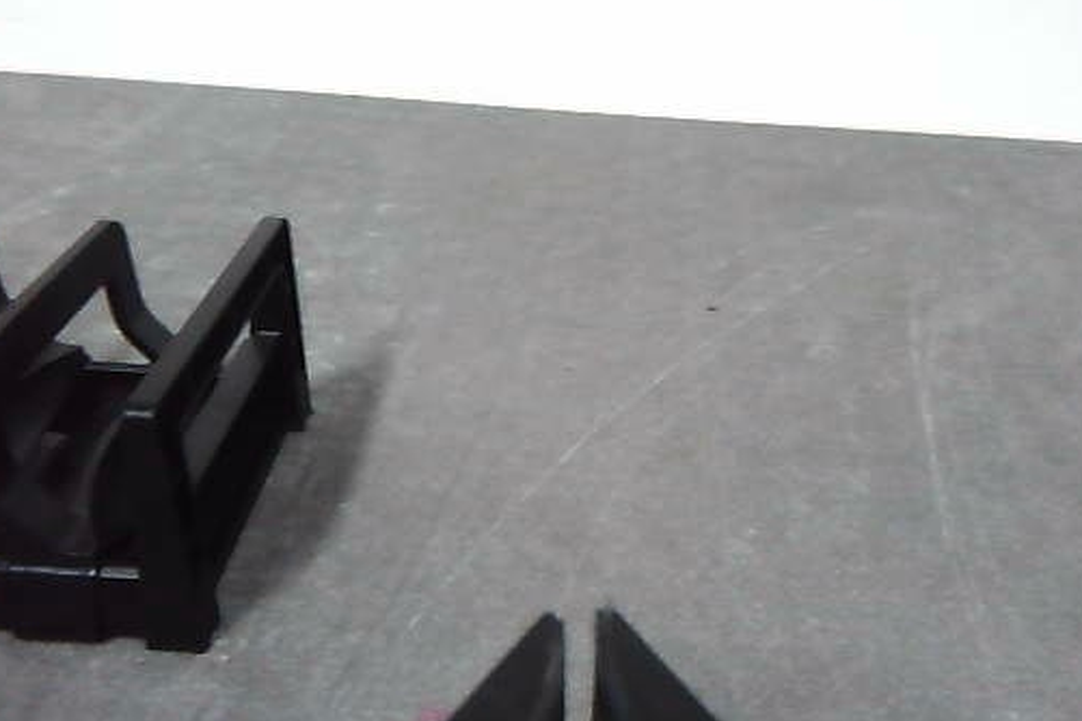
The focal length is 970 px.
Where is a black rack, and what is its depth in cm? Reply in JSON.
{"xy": [63, 495], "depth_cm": 27.7}
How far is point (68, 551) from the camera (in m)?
0.259
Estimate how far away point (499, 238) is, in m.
0.510
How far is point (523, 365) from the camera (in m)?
0.406
